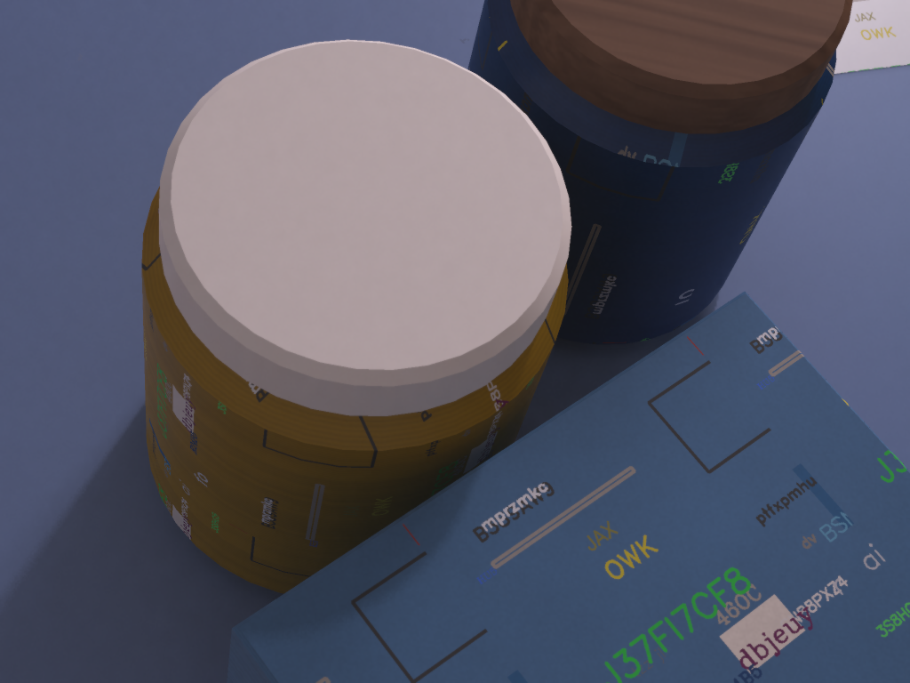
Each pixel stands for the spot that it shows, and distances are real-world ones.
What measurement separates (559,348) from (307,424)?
12.1 cm

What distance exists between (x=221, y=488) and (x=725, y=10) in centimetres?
13.4

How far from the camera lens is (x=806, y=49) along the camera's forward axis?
32.3 cm

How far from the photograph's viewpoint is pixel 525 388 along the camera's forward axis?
30.2 cm

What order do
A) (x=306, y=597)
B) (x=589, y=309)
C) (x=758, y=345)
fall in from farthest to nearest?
(x=589, y=309)
(x=758, y=345)
(x=306, y=597)

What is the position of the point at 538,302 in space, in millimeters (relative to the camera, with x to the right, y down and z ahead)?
(14, -7, 286)

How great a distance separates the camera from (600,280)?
1.207ft

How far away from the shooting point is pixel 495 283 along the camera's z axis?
286mm

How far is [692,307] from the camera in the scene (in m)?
0.39

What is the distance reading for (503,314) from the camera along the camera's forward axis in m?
0.28

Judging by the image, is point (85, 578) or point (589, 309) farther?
point (589, 309)

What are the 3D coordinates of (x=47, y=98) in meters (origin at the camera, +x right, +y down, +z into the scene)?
(-0.100, -0.059, 0.410)

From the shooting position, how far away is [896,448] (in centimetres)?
39.7

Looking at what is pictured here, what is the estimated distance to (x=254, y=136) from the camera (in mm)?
294

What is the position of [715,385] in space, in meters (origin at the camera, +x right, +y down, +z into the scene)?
(0.048, 0.008, 0.310)

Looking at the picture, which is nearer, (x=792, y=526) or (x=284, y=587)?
(x=792, y=526)

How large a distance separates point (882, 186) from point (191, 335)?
0.709 feet

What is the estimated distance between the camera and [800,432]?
308 mm

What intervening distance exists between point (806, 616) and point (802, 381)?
0.05 meters

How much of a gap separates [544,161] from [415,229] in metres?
0.03

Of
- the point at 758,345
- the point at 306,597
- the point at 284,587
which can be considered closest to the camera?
the point at 306,597

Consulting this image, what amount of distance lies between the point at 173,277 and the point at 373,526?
66 millimetres
